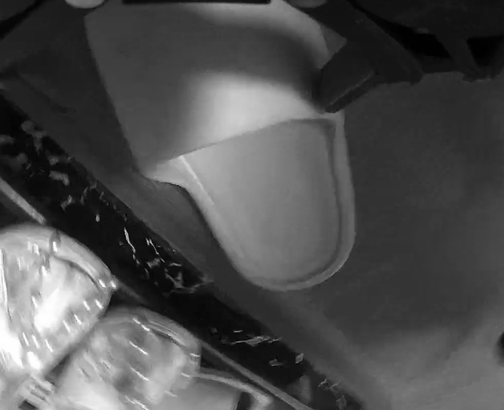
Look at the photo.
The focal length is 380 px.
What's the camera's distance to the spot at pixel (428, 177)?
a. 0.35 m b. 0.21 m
b
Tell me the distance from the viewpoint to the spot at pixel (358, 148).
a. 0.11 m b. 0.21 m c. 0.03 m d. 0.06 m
b
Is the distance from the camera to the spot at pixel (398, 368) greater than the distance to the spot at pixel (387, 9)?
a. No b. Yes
b
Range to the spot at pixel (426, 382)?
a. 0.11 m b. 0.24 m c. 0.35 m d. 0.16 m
c
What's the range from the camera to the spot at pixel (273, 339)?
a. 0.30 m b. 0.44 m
a
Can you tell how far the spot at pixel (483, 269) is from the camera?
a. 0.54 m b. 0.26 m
b
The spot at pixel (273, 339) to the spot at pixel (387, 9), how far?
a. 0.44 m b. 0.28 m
b
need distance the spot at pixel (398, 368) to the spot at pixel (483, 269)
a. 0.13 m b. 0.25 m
a
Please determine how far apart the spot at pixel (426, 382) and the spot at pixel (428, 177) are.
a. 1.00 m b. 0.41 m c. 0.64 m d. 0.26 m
d
